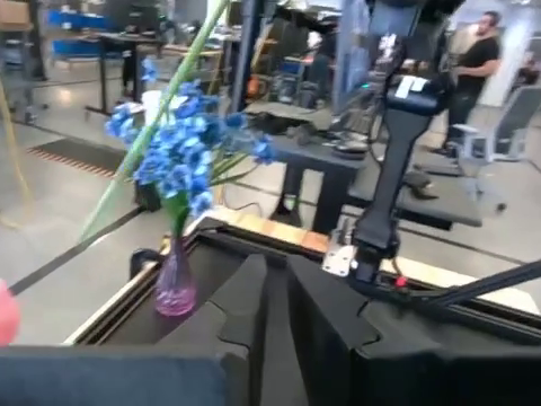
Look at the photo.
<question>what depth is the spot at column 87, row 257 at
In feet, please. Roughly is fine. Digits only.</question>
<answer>7</answer>
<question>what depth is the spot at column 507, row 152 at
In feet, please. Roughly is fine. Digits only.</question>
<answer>12</answer>
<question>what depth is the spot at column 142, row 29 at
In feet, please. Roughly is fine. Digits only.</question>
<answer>14</answer>
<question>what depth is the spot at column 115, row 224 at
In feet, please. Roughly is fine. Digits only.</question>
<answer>8</answer>
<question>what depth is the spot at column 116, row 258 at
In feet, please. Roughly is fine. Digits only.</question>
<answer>7</answer>
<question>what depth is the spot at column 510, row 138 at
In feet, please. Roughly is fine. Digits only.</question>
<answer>12</answer>
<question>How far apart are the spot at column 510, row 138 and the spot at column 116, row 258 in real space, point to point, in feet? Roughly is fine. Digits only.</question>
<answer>12</answer>
